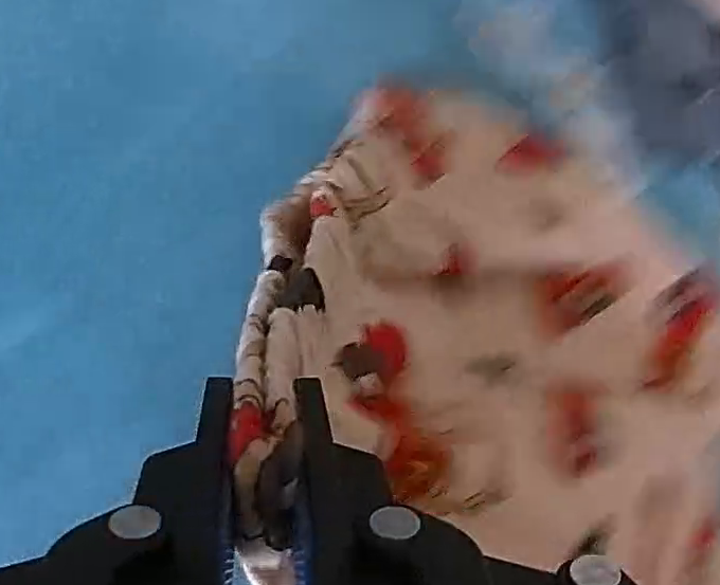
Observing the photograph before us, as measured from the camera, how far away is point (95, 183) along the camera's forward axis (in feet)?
0.651

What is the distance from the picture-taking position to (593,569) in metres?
0.072

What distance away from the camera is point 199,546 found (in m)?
0.077

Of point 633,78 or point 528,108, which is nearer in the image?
point 528,108

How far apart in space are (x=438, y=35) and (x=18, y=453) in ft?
0.998

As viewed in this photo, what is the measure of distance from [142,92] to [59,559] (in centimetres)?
19.2

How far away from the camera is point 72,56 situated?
0.674ft

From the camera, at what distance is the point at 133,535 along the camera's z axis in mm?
72

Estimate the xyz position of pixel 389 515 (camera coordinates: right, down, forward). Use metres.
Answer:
(0.004, 0.028, 0.079)

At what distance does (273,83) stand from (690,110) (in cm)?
33.6

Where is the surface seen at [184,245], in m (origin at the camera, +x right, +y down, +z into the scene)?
(-0.059, -0.015, 0.212)

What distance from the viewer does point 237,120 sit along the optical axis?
243 millimetres

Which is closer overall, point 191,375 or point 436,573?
point 436,573

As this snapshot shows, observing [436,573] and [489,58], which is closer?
[436,573]

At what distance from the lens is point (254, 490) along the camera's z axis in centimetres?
10.2

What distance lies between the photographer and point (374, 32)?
315 millimetres

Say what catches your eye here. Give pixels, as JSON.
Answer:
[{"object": "cream trousers", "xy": [539, 327]}]

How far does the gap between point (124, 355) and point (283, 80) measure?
0.140m
